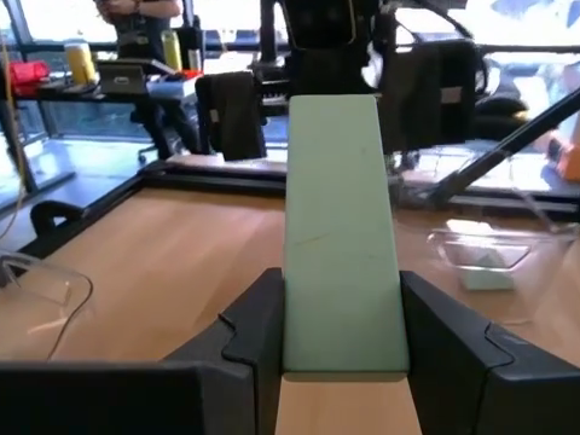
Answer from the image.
Operator: dist the spot at (516, 348) to the spot at (208, 91) in m? Answer in JSON.
Robot: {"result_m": 0.241}
Operator: Depth of the spot at (208, 91) from the viewer in m? Answer in JSON.
Robot: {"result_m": 0.259}
Operator: How far from the camera would you say the spot at (320, 137) is in m? Answer in JSON.
Robot: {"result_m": 0.117}
Operator: How far does the spot at (516, 348) lie from the point of view of this shot in m? Answer in JSON.
Robot: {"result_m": 0.062}
Operator: Compute the depth of the spot at (74, 338) in camera coordinates. [m] Answer in JSON.
Robot: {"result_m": 0.392}
